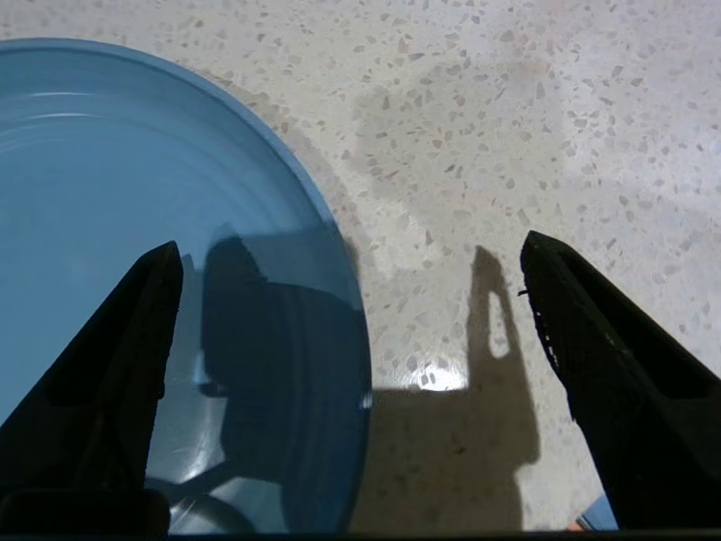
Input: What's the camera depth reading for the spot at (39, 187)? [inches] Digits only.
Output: 6.2
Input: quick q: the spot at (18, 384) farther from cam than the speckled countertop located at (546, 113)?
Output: No.
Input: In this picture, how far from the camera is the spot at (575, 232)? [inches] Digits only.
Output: 6.4
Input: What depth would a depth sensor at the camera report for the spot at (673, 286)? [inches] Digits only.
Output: 6.2
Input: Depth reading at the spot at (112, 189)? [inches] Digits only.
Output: 6.2
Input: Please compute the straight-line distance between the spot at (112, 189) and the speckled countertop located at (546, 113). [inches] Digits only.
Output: 5.8
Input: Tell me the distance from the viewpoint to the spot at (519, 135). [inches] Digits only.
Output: 6.6
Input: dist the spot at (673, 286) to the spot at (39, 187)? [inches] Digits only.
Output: 8.2
